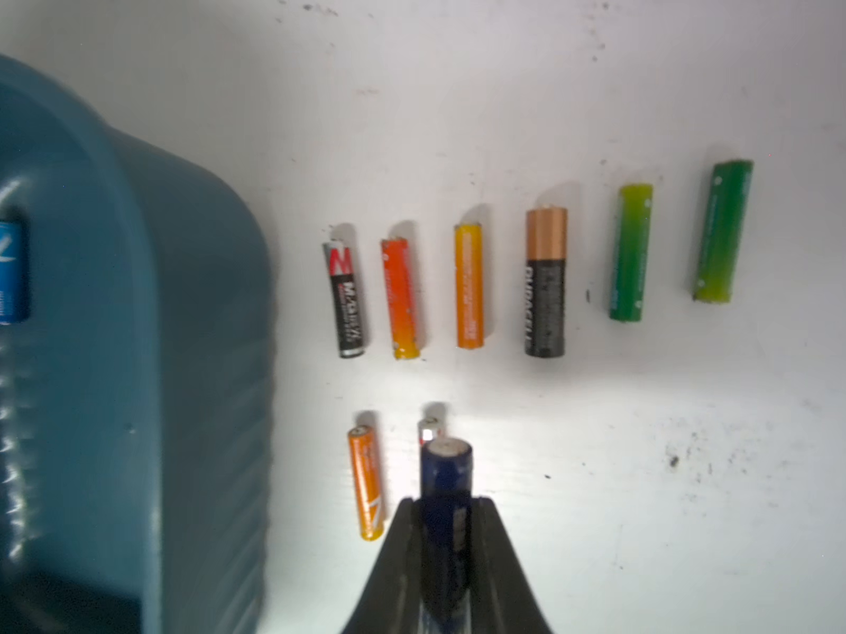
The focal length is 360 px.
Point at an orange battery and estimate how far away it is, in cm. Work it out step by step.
Position in the image: (366, 482)
Edges: (361, 426), (376, 539)
Size in the image = √((376 − 361)² + (539 − 426)²) = 114 px
Real size ≈ 4.5 cm
Distance = focal length × real size / size in the image = 360 × 4.5 / 114 = 14.2 cm
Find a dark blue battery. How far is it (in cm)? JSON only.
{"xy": [448, 467], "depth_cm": 8.1}
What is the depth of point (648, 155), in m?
0.122
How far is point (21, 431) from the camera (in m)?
0.173
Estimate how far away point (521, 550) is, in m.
0.147
